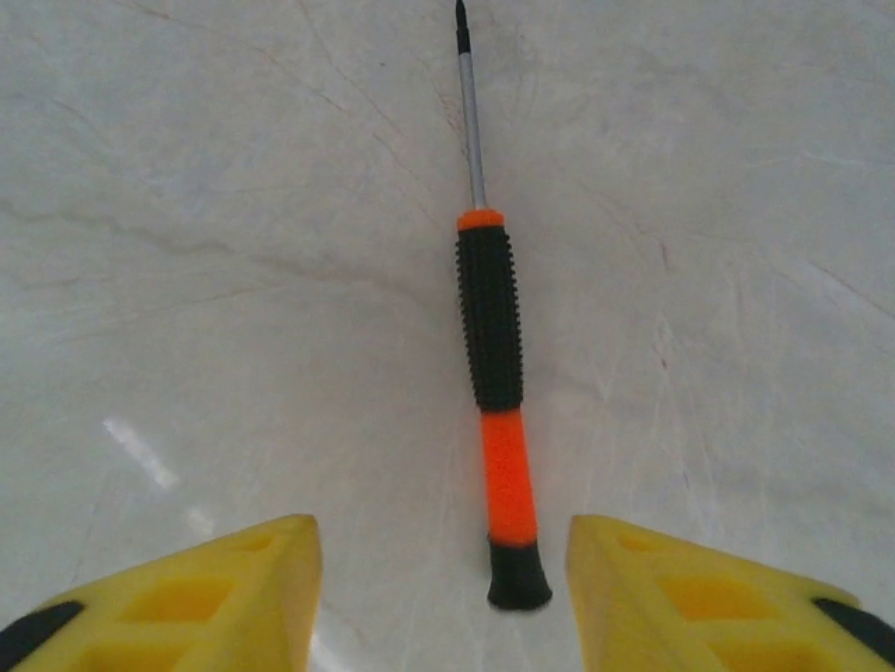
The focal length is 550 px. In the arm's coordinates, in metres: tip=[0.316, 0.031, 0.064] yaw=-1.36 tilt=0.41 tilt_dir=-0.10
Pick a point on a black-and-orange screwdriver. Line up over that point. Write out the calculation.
Black-and-orange screwdriver: pixel (492, 406)
Where the gripper would land: (419, 468)
Gap right in the image ≈ 0.017 m
Gap up in the image ≈ 0.017 m
Image right, in the arm's axes = (cos(yaw), sin(yaw)) = (cos(-1.36), sin(-1.36)) = (0.209, -0.978)
Image up, in the arm's axes = (-sin(yaw), cos(yaw)) = (0.978, 0.209)
Move = gap right * image right + gap up * image up = 0.017 * (0.209, -0.978) + 0.017 * (0.978, 0.209) = (0.020, -0.013) m
Goal = tip + move = (0.316, 0.031) + (0.020, -0.013) = (0.336, 0.018) m
Length of the move = sqrt(0.020^2 + (-0.013)^2) = 0.024 m
Lined up already (within 0.02 m)? 0.024 >= 0.02, so no
